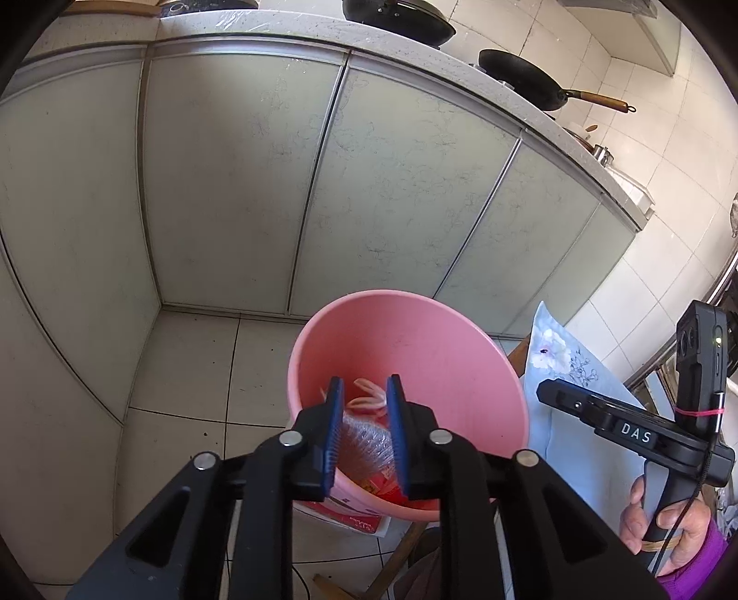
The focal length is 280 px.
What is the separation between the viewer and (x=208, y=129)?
0.378m

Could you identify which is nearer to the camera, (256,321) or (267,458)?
(267,458)

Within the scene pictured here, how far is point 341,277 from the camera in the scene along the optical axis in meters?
0.698

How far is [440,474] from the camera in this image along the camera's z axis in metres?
0.068

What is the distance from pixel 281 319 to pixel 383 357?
0.507 m

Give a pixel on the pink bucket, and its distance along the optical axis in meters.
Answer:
[442,336], 0.314 meters

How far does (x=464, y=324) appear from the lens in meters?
0.296

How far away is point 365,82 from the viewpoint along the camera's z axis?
0.372 meters

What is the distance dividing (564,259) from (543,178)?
340 mm

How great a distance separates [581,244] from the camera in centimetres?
71.5

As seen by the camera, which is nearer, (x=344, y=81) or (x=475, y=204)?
(x=344, y=81)

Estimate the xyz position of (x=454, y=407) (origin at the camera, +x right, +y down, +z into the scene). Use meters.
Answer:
(0.105, 0.113, 0.315)

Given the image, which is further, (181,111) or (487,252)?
(487,252)

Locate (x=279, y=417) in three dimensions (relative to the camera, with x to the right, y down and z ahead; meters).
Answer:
(-0.207, 0.249, 0.618)

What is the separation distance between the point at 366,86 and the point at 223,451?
0.779 m

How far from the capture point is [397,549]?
445mm

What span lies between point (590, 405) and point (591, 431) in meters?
0.196

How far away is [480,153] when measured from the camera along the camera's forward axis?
49.5 cm
